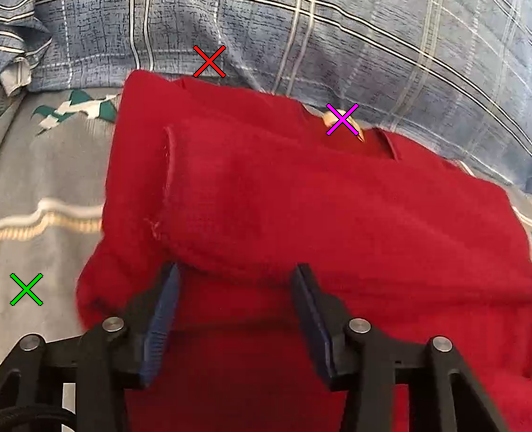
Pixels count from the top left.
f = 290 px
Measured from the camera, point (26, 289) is eleven centimetres away.
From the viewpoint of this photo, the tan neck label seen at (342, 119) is twenty-five centimetres away.
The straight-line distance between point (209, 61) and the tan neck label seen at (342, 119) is thirteen centimetres.
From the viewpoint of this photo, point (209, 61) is twenty-four centimetres away.
